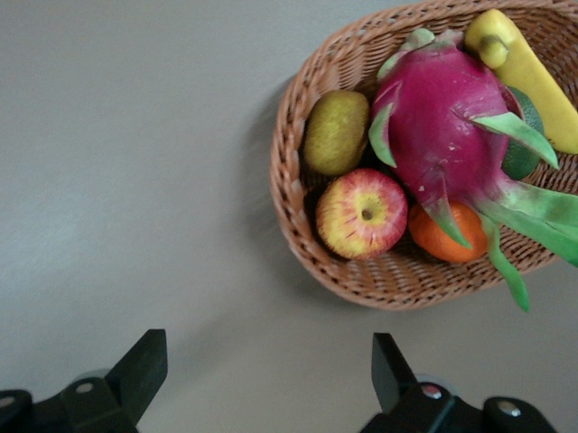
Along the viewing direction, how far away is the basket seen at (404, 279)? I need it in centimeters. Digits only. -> 31.4
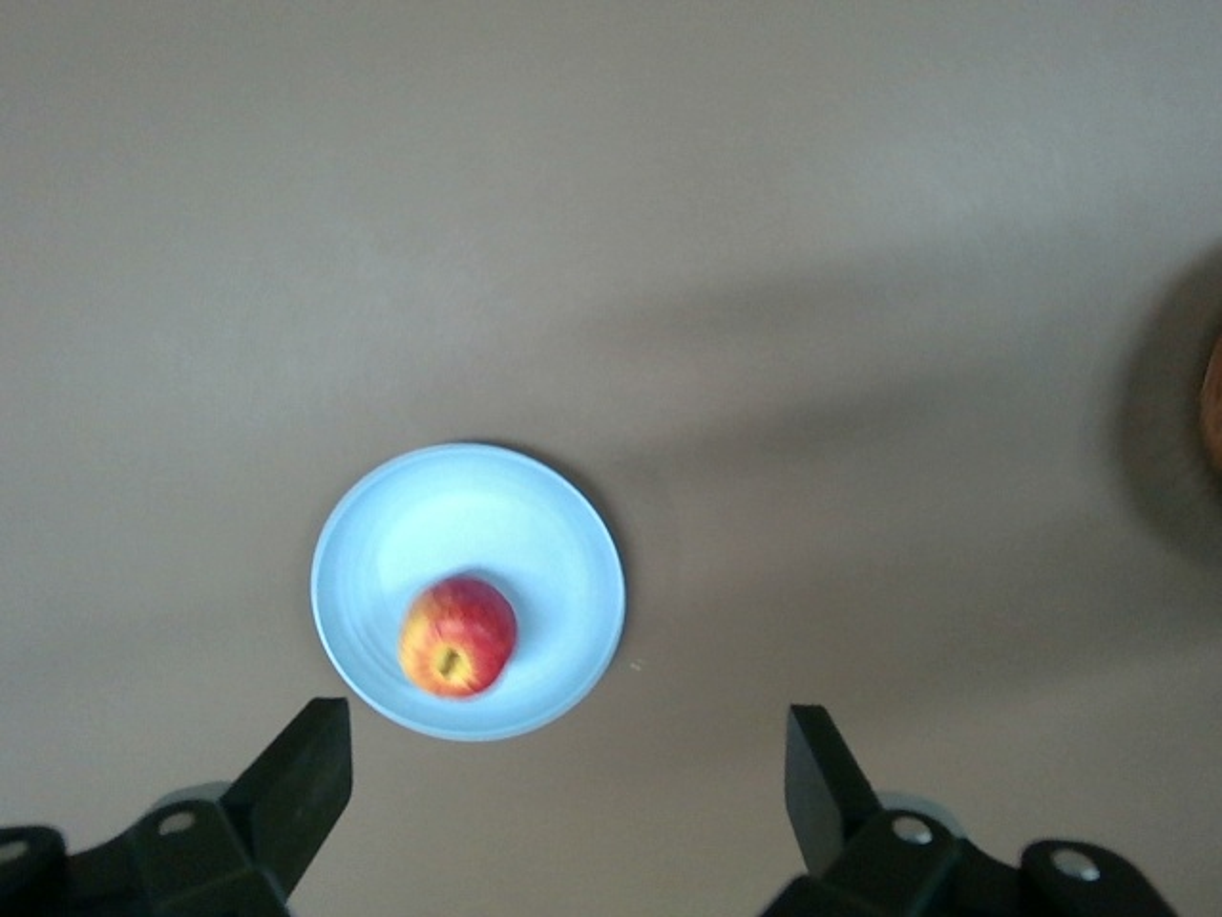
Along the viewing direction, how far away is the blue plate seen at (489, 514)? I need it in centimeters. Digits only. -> 48.3
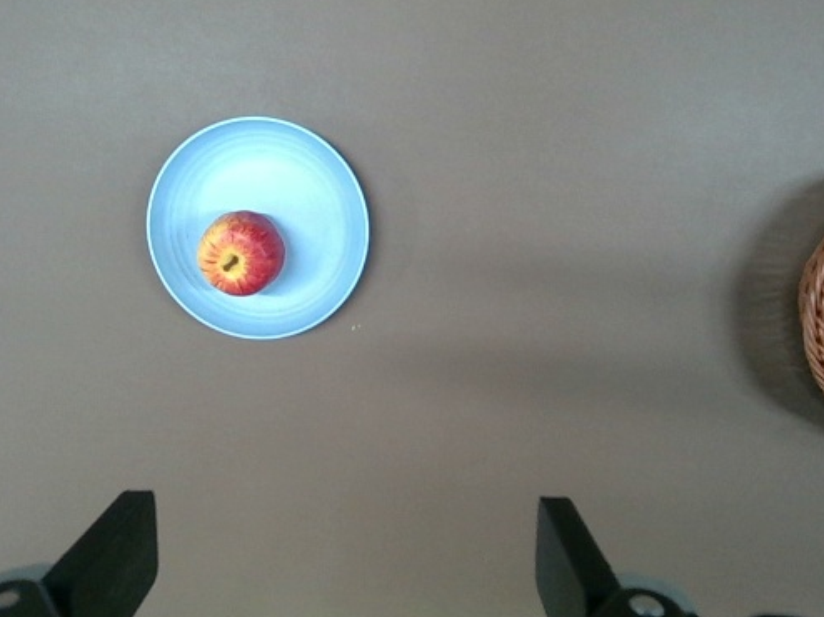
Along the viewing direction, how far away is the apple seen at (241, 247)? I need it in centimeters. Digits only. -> 53.8
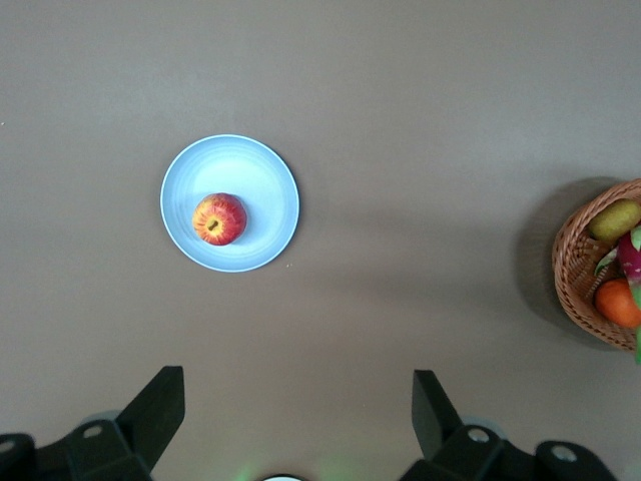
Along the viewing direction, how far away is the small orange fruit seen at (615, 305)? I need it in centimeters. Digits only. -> 56.9
